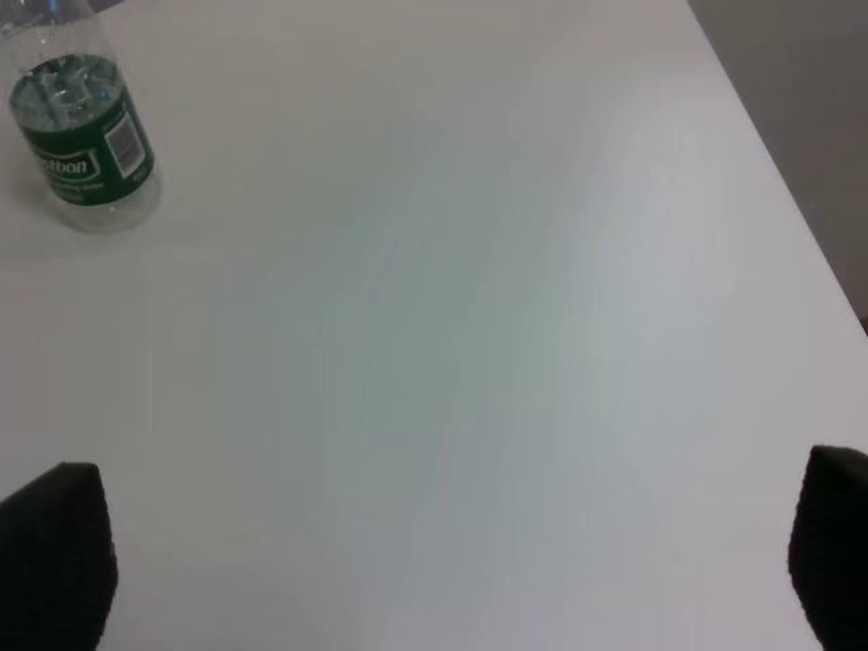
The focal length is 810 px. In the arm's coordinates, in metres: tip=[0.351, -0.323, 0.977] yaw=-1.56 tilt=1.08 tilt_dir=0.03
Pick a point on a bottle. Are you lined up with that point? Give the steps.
Bottle: at (61, 80)
Going straight down, the gripper lands: below the image
Offset right in the image ≈ -0.183 m
Offset up in the image ≈ 0.290 m
Image right, in the arm's axes = (cos(yaw), sin(yaw)) = (cos(-1.56), sin(-1.56)) = (0.011, -1.000)
Image up, in the arm's axes = (-sin(yaw), cos(yaw)) = (1.000, 0.011)
Move = offset right × image right + offset up × image up = -0.183 × (0.011, -1.000) + 0.290 × (1.000, 0.011) = (0.288, 0.186) m
Goal = tip + move = (0.351, -0.323) + (0.288, 0.186) = (0.639, -0.137) m
Distance to move = √(0.288² + 0.186²) = 0.343 m
Lined up (within 0.02 m)? 0.343 ≥ 0.02, so no
